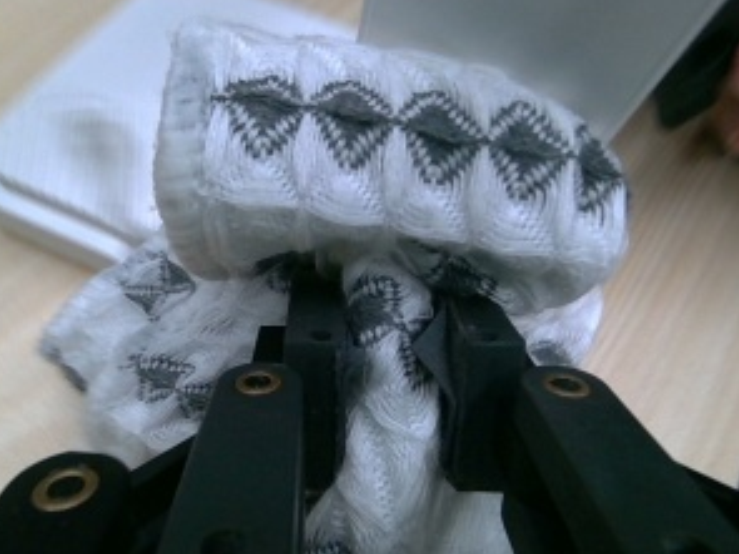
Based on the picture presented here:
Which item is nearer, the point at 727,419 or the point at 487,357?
the point at 487,357

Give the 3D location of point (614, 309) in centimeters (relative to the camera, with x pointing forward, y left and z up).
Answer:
(17.4, -7.6, -1.0)

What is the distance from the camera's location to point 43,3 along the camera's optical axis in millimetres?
201

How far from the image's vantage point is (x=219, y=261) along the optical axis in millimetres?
92

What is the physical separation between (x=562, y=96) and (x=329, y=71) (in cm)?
4.7

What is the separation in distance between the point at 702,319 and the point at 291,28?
0.553 ft

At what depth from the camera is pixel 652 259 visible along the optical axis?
0.607 feet

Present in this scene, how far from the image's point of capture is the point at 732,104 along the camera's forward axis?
18.8cm

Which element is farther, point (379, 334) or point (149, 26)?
point (149, 26)

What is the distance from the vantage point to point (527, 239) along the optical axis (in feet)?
0.291

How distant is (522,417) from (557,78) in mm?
67

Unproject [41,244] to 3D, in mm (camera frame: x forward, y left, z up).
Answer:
(153, 97, 10)

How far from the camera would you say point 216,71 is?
3.00 inches

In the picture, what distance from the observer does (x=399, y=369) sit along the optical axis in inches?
3.34

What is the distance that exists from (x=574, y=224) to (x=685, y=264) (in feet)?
0.392

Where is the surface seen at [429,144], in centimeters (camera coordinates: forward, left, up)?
(8.2, -0.9, 2.0)

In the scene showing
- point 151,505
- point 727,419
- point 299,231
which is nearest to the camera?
point 151,505

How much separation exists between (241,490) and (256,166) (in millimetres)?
45

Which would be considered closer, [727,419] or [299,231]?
[299,231]

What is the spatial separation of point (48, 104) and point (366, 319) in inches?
5.06

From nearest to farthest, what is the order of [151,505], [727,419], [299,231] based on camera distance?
[151,505]
[299,231]
[727,419]

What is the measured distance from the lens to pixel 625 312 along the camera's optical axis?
6.84 inches

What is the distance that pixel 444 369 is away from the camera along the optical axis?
3.34 inches
